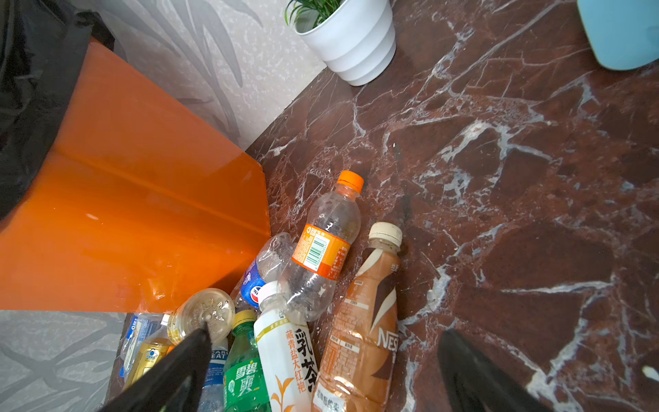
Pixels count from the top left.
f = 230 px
(1) Does reaching the green Sprite bottle at column 245, row 391 mean moving the hand left or right?
[A] right [B] left
Solution: [B]
(2) Is the white bottle at column 287, row 355 less than 300 millimetres from where the fingers end?
[A] Yes [B] No
Solution: [A]
(3) How far am I from the brown bottle at column 362, row 344, measured at the fingertips?
[A] 109 millimetres [B] 203 millimetres
Solution: [A]
